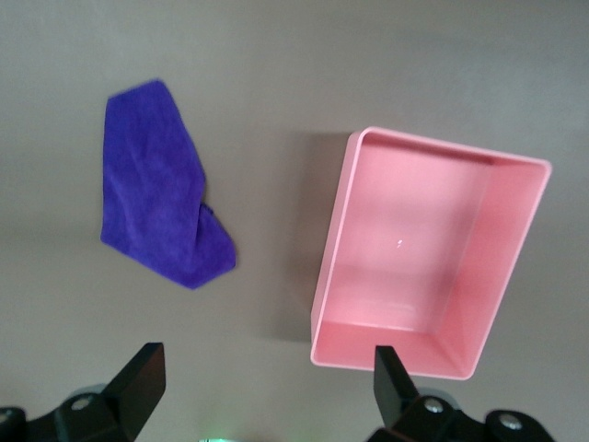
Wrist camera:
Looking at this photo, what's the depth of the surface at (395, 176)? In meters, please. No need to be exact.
0.51 m.
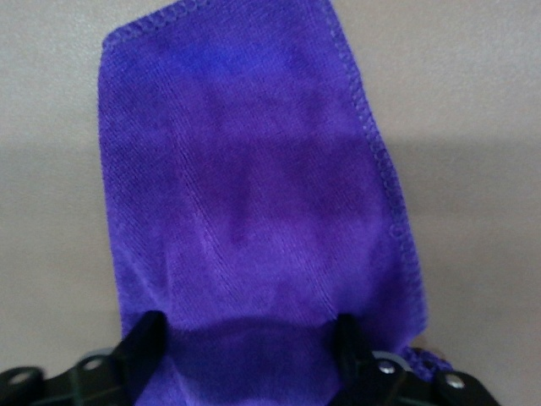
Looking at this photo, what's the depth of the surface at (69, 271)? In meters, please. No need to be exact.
0.14 m.
